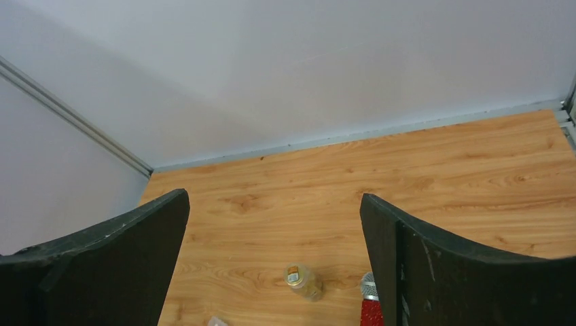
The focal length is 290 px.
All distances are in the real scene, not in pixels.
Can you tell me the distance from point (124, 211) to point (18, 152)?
0.336 meters

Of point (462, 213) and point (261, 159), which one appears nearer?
point (462, 213)

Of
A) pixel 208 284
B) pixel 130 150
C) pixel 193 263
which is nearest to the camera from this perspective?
pixel 208 284

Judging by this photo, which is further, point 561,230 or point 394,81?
point 394,81

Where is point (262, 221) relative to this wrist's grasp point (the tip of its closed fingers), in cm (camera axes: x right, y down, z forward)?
(-4.9, 12.7, 56.0)

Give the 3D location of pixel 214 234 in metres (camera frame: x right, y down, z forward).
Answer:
(-0.179, 0.188, 0.745)

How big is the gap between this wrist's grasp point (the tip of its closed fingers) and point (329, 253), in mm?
481

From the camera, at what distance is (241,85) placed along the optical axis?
673mm

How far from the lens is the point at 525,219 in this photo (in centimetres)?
48.2

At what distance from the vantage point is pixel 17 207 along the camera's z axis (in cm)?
72.4

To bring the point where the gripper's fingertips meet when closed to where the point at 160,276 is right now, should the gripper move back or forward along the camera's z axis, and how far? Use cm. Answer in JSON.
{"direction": "back", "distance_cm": 3.2}

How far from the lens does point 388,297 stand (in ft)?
0.349

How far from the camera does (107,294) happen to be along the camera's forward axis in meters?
0.083

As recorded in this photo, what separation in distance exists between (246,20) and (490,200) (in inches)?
21.79

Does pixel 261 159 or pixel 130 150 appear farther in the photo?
pixel 130 150

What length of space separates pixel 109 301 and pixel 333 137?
2.336ft

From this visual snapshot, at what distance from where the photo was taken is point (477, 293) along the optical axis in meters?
0.057

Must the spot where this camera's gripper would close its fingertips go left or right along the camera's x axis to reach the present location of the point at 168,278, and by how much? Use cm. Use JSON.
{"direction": "left", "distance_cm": 4.4}

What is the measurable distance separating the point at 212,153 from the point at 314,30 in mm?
519

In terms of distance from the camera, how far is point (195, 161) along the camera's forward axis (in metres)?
0.963

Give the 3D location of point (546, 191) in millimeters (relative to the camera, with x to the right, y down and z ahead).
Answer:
(446, 51, 492)

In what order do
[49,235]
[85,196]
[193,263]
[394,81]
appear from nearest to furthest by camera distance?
[394,81]
[193,263]
[49,235]
[85,196]

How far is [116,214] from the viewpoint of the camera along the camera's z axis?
0.950 meters

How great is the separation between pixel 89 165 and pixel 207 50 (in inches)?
22.82

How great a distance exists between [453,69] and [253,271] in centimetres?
58.2

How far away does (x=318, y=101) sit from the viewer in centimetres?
67.8

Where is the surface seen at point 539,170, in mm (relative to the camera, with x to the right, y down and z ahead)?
(454, 17, 514)
